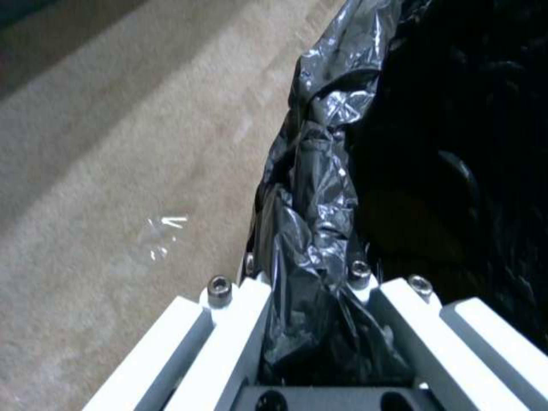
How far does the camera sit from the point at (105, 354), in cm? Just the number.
36.6

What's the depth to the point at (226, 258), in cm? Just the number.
48.0

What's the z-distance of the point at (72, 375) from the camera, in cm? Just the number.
34.6

